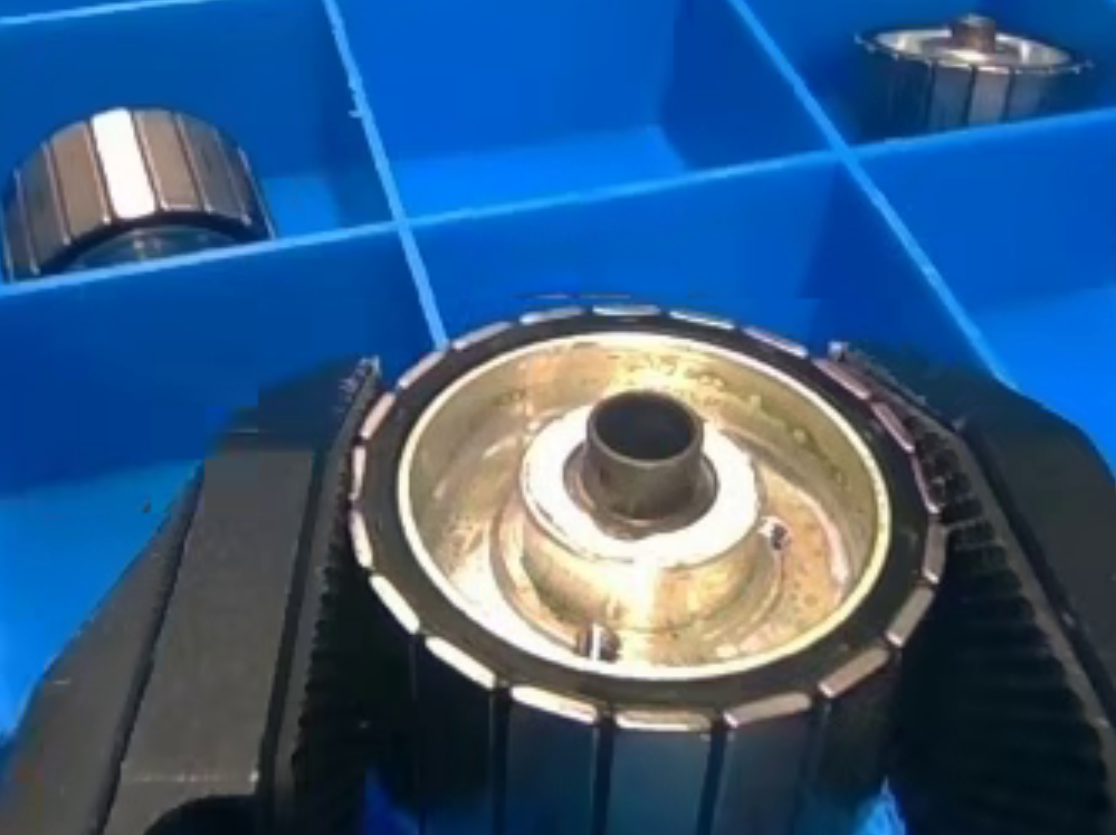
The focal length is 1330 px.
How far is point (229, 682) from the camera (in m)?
0.063
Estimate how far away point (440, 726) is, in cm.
7.4
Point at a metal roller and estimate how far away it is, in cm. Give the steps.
Position in the image: (648, 531)
Edge pixels: (353, 542), (891, 696)
Span in pixels = √((891 - 353)² + (696 - 542)²) = 560 px
Physical span ≈ 3.1 cm
Distance from the camera = focal length · physical span / span in pixels = 1330 · 3.1 / 560 = 7.4 cm
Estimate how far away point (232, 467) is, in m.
0.079
